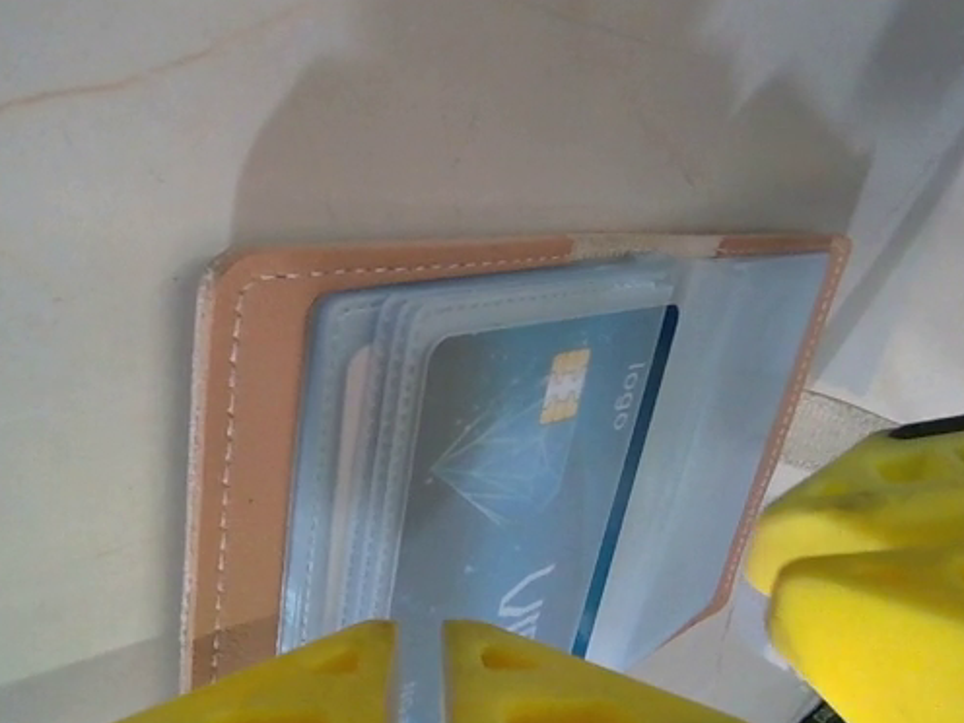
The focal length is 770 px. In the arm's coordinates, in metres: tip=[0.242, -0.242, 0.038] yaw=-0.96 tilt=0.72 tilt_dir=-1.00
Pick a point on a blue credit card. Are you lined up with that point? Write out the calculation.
Blue credit card: pixel (533, 414)
Where the gripper would land if lowered straight down: (341, 589)
Error right in the image ≈ 0.036 m
Error up in the image ≈ 0.014 m
Image right, in the arm's axes = (cos(yaw), sin(yaw)) = (cos(-0.96), sin(-0.96)) = (0.574, -0.819)
Image up, in the arm's axes = (-sin(yaw), cos(yaw)) = (0.819, 0.574)
Move = error right × image right + error up × image up = 0.036 × (0.574, -0.819) + 0.014 × (0.819, 0.574) = (0.032, -0.021) m
Target = tip + move = (0.242, -0.242) + (0.032, -0.021) = (0.274, -0.263) m
Distance to move = √(0.032² + (-0.021)²) = 0.038 m
Lined up (within 0.02 m)? 0.038 ≥ 0.02, so no
